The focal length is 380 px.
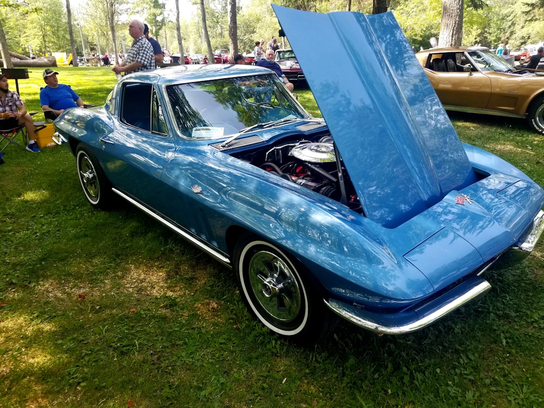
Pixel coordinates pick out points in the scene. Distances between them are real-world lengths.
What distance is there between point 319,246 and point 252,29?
71.1 meters

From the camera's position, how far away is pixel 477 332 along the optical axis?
7.90 ft

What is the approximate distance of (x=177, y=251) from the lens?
351cm

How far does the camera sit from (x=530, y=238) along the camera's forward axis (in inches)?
91.8

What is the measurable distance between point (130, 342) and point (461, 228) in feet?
7.02

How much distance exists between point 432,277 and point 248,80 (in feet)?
8.33

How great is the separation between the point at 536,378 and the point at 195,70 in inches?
137

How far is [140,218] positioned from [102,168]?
2.12ft

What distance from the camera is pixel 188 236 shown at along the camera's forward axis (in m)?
2.95

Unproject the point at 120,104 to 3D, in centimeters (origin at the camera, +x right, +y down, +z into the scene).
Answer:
(-157, -103, 393)

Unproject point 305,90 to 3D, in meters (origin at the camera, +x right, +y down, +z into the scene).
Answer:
(1.15, -3.92, 13.09)

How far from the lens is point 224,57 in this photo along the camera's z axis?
34.0 meters

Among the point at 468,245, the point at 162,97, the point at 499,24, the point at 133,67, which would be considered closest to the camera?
the point at 468,245

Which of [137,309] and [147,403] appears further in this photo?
[137,309]

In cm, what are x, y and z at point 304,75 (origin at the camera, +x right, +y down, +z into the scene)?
(20, -78, 232)

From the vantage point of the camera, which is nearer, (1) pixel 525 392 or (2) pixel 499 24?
(1) pixel 525 392

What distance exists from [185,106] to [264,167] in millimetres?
907

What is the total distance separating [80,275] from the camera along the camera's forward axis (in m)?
3.21

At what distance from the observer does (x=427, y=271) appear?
1.81 m

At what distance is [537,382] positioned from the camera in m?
2.06

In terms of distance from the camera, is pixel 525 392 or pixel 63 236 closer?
pixel 525 392

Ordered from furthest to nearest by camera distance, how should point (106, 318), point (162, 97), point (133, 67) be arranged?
point (133, 67)
point (162, 97)
point (106, 318)

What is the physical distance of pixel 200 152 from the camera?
113 inches
